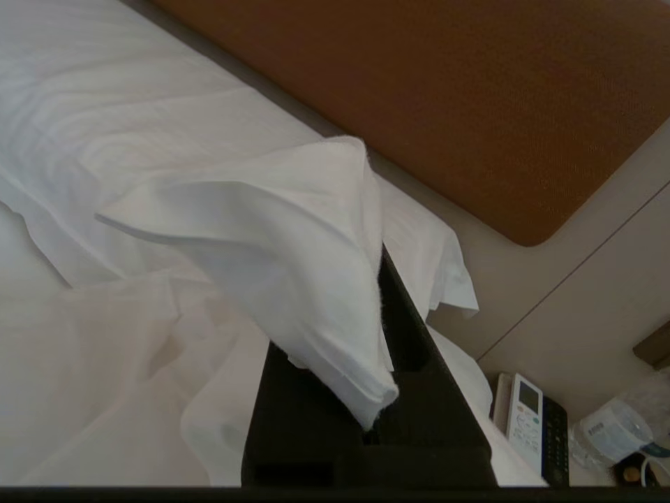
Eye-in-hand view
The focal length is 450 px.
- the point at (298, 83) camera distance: 621 mm.
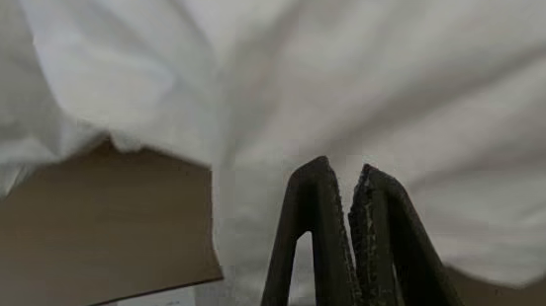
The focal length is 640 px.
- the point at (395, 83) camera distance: 417 mm.
